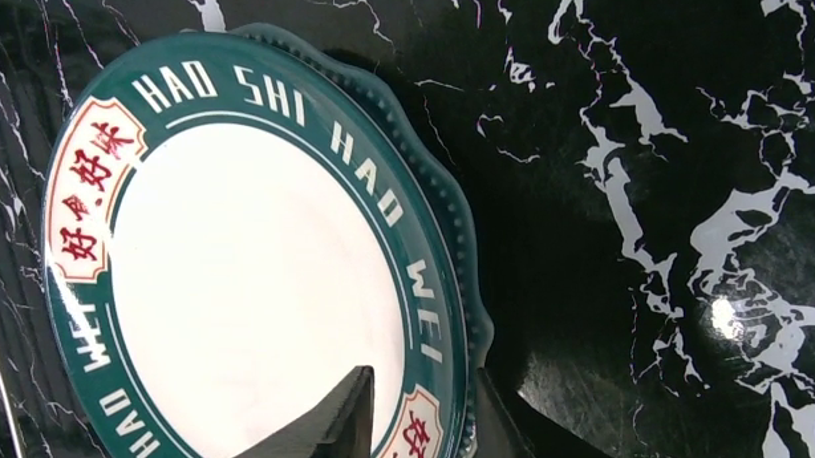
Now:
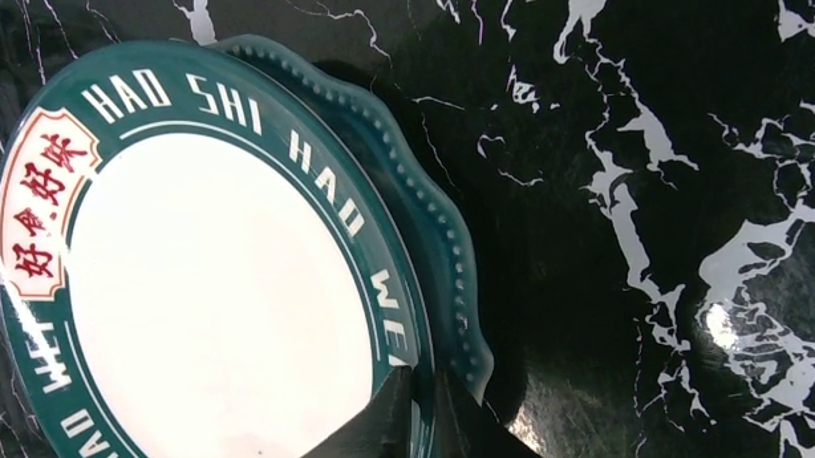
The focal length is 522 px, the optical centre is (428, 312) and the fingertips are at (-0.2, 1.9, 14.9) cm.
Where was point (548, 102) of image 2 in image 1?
[544, 81]
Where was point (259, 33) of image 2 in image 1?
[269, 22]
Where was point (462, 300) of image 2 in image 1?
[463, 271]
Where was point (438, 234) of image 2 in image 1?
[439, 208]
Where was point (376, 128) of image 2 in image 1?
[379, 108]
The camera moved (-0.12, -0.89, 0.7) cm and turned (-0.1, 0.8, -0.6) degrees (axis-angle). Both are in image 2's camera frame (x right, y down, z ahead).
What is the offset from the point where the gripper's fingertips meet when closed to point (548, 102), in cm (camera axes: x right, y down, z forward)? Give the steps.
Match in image 1: (544, 81)
Lens distortion: small
Corrected for the turn = (544, 81) rotated by (0.1, -0.8, 0.6) degrees = (539, 82)
Shift in y = 82 − 102 = -20 px
Pixels from centre = 82 − 312 = -230 px
Depth = (focal length × move down − pixels from centre × move ahead) / shift = (522 × (-0.89) − (-230) × 0.7) / (-20) = (-464.58 − (-161)) / (-20) = -303.58 / (-20) = 15.2 cm
Right of the camera = (x − centre x) × depth / focal length = (548 − 428) × 15.2 / 522 = 3.5 cm
Down from the camera = (y − centre y) × depth / focal length = (102 − 312) × 15.2 / 522 = -6.1 cm
From the fingertips = (right, down, depth) − fingertips = (3.5, -6.1, 15.2) − (-0.2, 1.9, 14.9) = (3.7, -8.0, 0.3) cm
Between the fingers? no
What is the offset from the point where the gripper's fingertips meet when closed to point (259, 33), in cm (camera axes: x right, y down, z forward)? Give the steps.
Match in image 1: (269, 22)
Lens distortion: small, but the shift is too small to rely on once the turn is undone
Estimated depth ≈ 17.9 cm
Right of the camera ≈ -5.9 cm
Down from the camera ≈ -9.7 cm
From the fingertips = (right, down, depth) − fingertips = (-5.9, -9.7, 17.9) − (-0.2, 1.9, 14.9) = (-5.7, -11.6, 3.0) cm
Between the fingers? no
